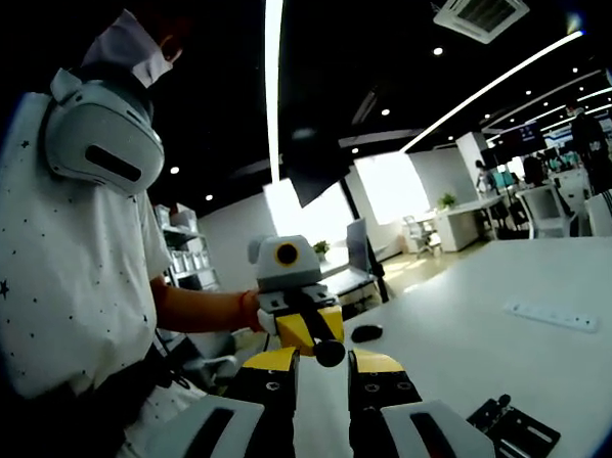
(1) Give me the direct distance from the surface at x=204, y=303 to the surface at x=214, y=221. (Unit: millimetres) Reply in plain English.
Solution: The vector from the surface at x=204, y=303 to the surface at x=214, y=221 has a length of 4368 mm.
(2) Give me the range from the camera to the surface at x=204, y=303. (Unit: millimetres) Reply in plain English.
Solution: The camera is separated from the surface at x=204, y=303 by 352 mm.
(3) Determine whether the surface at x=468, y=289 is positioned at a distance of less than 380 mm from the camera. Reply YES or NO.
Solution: NO
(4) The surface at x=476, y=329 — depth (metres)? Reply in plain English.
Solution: The surface at x=476, y=329 has a depth from the camera of 0.361 m.
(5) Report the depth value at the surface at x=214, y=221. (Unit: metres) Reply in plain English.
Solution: The surface at x=214, y=221 lies at roughly 4.339 m from the camera.
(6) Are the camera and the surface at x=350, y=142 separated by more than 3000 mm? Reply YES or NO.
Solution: YES
